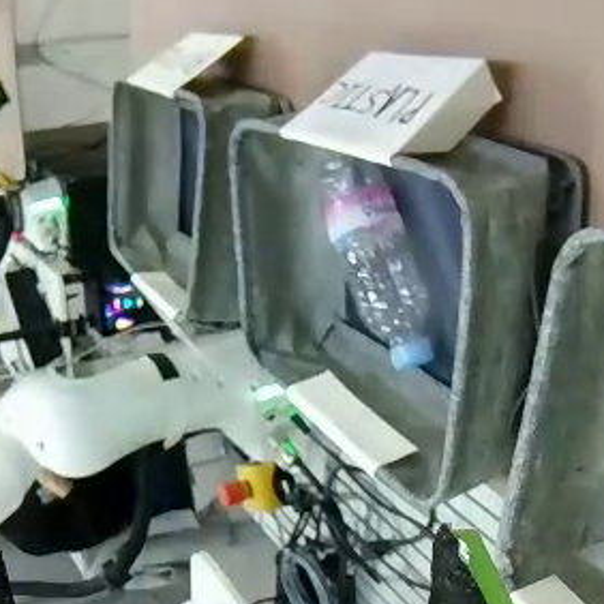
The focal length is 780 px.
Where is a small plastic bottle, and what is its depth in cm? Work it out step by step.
Position in the image: (365, 223)
Endpoints: (348, 274), (410, 250)
Apparent size = √((410 - 348)² + (274 - 250)²) = 66 px
True size ≈ 5.2 cm
Depth = focal length · true size / apparent size = 780 · 5.2 / 66 = 61.5 cm
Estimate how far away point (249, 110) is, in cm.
67.7
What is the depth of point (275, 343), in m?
0.700
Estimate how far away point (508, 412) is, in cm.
46.7
